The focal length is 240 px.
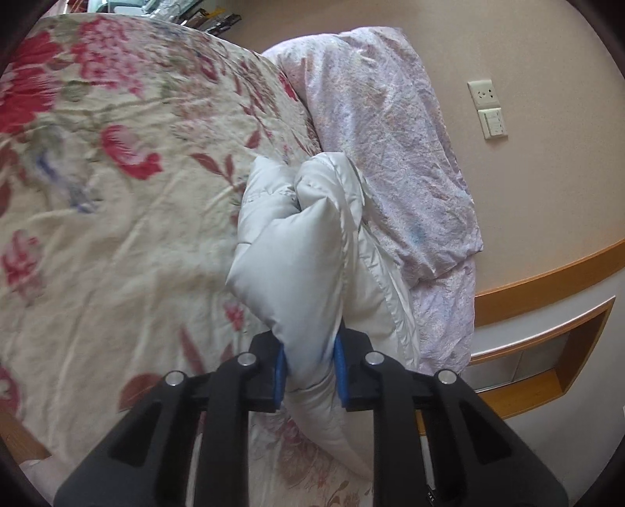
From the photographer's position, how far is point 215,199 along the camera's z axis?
16.3 cm

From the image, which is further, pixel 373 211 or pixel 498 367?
pixel 498 367

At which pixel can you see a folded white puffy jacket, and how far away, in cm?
[308, 257], 9.9 cm

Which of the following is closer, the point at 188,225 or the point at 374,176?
the point at 188,225

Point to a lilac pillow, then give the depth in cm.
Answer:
(391, 156), 44.7 cm

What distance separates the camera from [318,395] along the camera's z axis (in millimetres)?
104

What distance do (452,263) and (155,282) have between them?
0.63 meters

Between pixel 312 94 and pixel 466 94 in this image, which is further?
pixel 466 94

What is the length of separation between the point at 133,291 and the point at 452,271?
26.77 inches

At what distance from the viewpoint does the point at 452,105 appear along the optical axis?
18.36 inches

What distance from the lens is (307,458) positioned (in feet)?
0.58

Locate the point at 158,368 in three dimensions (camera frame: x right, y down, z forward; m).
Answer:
(-0.079, 0.058, 0.094)

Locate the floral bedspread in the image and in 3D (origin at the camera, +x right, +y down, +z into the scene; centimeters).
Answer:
(116,202), at (-10.0, -2.7, 9.1)

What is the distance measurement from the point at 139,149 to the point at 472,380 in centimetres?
201.5

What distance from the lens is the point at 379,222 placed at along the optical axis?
1.558ft

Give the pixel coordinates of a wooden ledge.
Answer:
(547, 280)

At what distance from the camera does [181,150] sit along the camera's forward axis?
0.14 metres

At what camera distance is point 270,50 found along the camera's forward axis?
35.1cm

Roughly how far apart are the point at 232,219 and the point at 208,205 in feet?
0.08

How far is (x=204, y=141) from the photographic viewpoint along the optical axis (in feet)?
0.52

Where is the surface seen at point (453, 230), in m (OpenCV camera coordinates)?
(0.348, -0.059, 0.511)
